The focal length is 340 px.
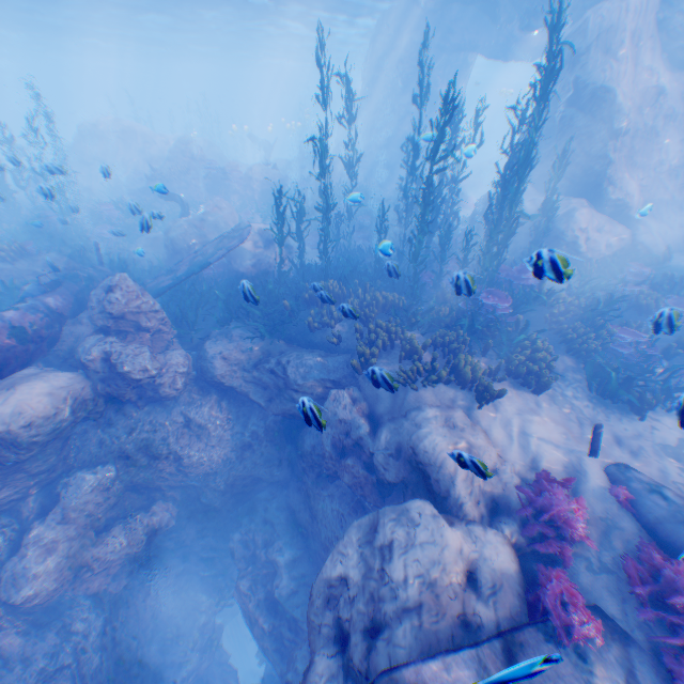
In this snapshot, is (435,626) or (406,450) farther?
(406,450)

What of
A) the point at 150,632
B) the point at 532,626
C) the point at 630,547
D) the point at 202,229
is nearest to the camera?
the point at 532,626

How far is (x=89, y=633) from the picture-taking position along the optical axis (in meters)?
8.40

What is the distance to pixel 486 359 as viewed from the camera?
9.94m

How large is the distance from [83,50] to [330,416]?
6599 cm

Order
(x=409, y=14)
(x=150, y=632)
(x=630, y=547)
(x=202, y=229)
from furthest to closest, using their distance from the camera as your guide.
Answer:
(x=409, y=14)
(x=202, y=229)
(x=150, y=632)
(x=630, y=547)

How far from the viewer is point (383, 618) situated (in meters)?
5.39

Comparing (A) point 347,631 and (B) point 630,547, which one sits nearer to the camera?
(A) point 347,631

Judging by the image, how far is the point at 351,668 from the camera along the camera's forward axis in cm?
516

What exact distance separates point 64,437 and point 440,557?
9.60 metres

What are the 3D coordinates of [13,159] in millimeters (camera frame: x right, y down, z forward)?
(-10863, -6023, 11305)

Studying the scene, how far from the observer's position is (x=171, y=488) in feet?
35.9

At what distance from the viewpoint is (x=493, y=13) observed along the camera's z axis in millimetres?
18266

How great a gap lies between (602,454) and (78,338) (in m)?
13.5

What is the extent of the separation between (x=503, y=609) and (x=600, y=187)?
1634cm

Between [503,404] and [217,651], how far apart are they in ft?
51.4

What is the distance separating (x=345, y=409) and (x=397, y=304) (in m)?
4.50

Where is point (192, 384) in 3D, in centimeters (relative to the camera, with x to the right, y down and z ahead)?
(-462, 131, 1060)

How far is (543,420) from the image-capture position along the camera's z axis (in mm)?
8367

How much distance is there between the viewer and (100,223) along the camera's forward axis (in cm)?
1934

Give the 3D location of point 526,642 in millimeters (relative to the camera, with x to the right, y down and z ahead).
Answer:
(2487, 4058, 4613)

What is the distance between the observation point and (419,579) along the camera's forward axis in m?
5.53

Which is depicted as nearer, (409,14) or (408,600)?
(408,600)
